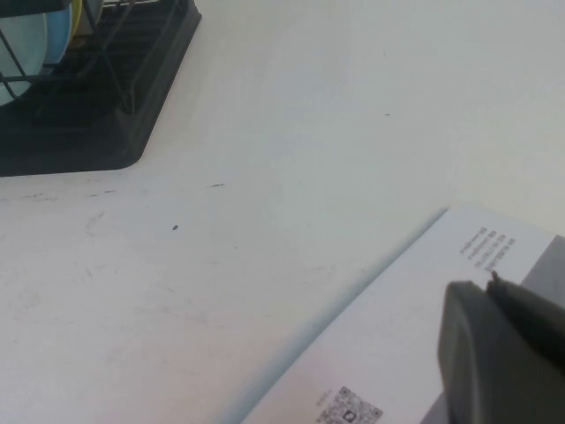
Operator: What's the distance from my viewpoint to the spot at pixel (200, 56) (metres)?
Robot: 0.546 metres
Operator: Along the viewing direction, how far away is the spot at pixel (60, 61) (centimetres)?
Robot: 46.3 centimetres
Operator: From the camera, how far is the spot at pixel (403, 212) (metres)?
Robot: 0.328 metres
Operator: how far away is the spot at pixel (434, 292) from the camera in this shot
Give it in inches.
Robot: 10.8 inches
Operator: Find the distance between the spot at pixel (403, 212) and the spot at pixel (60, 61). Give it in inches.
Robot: 12.7 inches
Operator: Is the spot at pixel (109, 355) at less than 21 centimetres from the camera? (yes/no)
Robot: No
